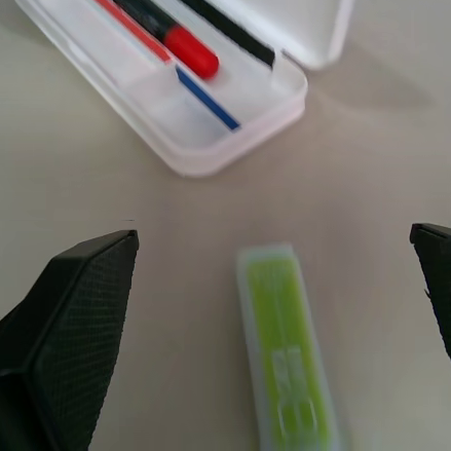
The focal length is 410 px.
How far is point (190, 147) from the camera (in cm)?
20.9
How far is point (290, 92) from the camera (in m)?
0.222
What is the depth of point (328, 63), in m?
0.237
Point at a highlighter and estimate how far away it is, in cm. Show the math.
Pixel: (287, 352)
Edge pixels: (249, 356), (318, 346)
Apparent size = sqrt((318 - 249)^2 + (356 - 346)^2) = 70 px
Real size: about 2.7 cm
Depth = focal length * real size / apparent size = 410 * 2.7 / 70 = 15.8 cm
